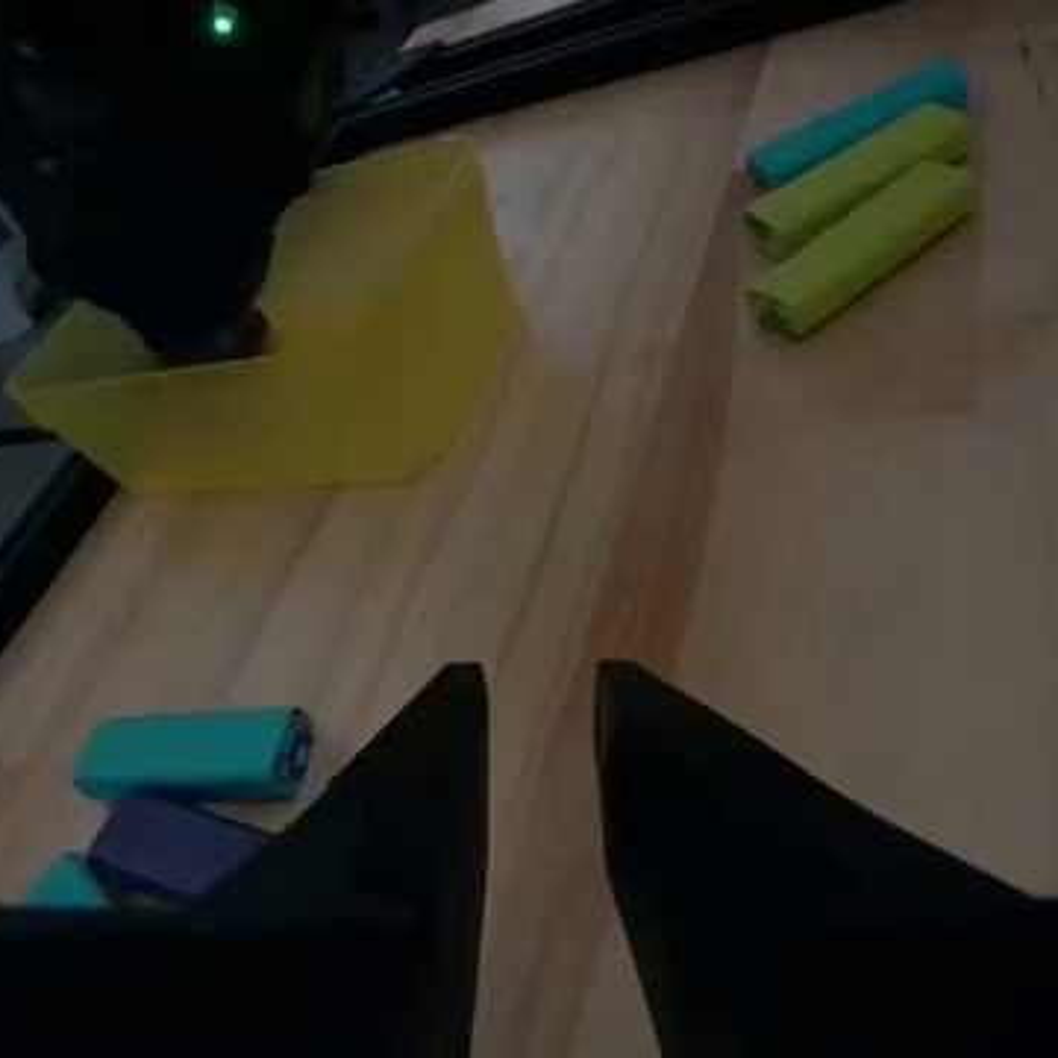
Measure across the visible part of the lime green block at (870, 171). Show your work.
Actual size: about 7.9 cm
Edges: (754, 237), (967, 118)
Size in pixels = sqrt((967 - 754)^2 + (237 - 118)^2) = 244 px
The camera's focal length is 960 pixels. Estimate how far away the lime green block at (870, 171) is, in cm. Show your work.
Distance = focal length * actual size / size in pixels = 960 * 7.9 / 244 = 31.1 cm
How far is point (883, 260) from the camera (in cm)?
29.8
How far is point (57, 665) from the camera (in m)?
0.359
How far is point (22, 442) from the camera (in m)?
2.586
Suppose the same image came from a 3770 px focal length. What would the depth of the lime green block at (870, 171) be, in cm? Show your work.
Distance = focal length * actual size / size in pixels = 3770 * 7.9 / 244 = 122.1 cm
